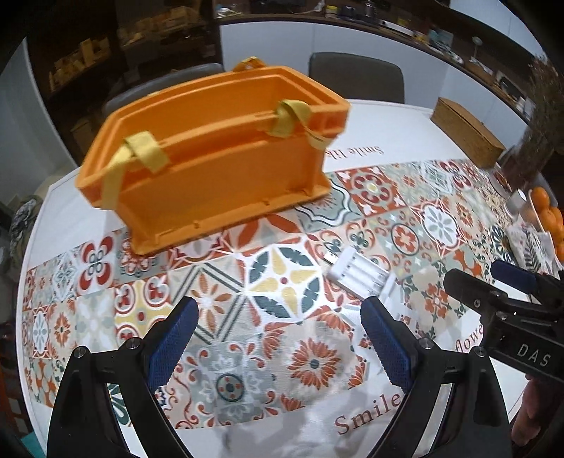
farther-by point (254, 180) vs point (371, 327) = 14.7 cm
less depth (point (148, 258) vs point (371, 384)) = Point (371, 384)
point (121, 243) camera range = 26.7 cm
viewer distance to point (395, 255) = 26.4 cm
depth reading for point (455, 237) = 27.8 cm
